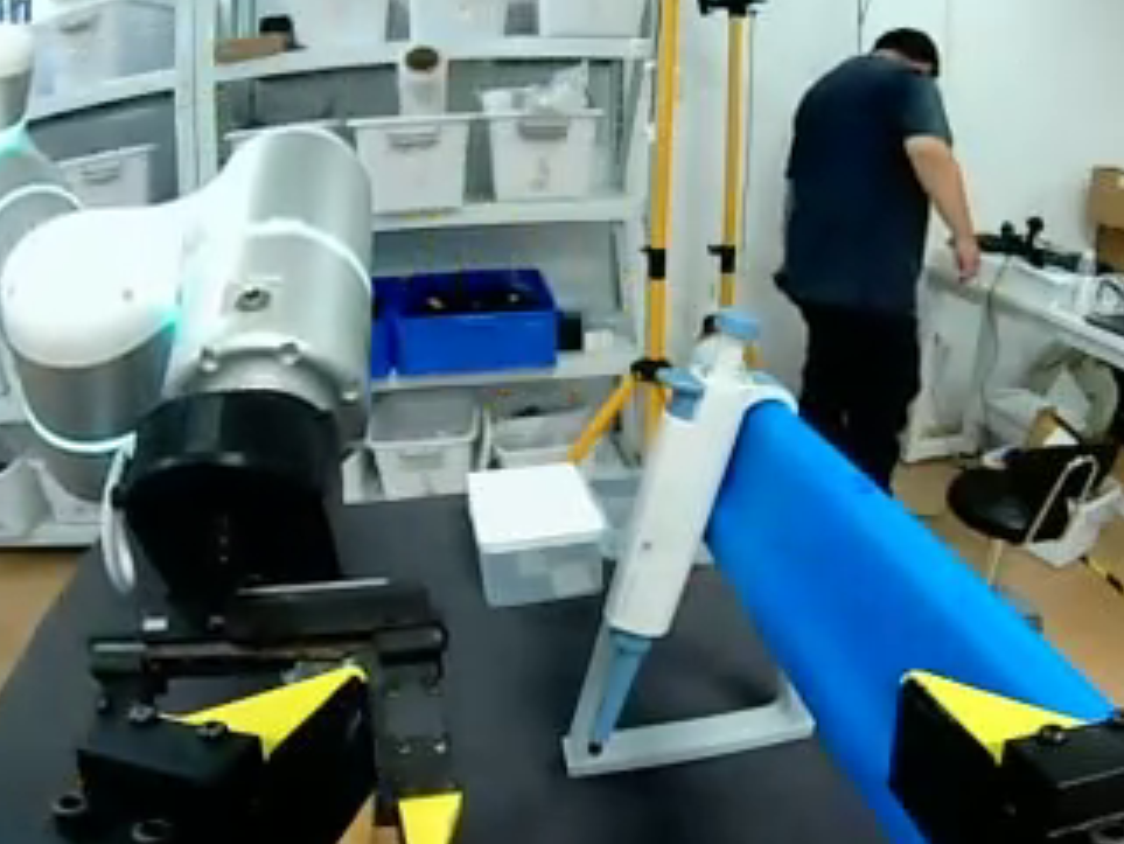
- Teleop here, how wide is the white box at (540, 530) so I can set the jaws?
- Just about 10.5 cm.
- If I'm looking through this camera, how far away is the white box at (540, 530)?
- Depth: 59.2 cm.
